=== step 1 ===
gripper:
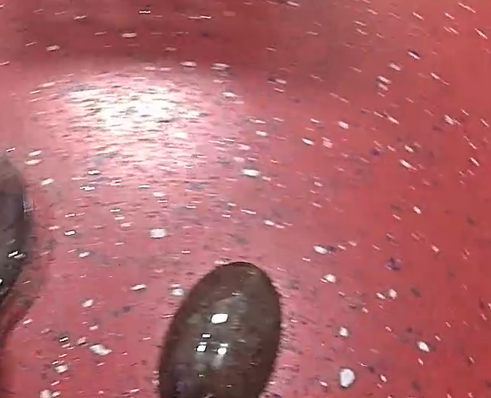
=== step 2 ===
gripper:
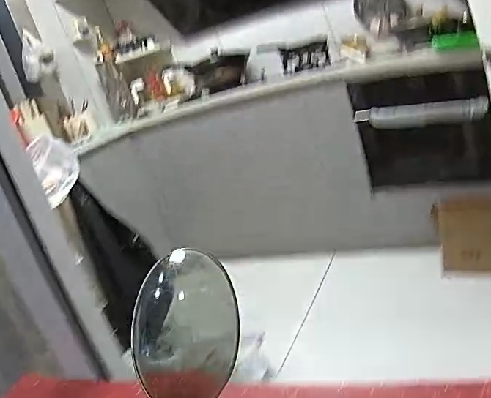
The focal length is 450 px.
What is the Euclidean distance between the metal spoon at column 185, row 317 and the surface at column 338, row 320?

~145.8cm

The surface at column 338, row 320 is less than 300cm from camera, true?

Yes

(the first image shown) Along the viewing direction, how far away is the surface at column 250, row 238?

Around 13.8cm.

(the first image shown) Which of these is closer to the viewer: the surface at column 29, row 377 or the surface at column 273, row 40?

The surface at column 29, row 377 sits closer.

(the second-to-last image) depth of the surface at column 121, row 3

Close to 18.2cm.

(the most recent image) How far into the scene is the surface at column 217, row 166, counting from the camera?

Roughly 201.3cm from the viewpoint.

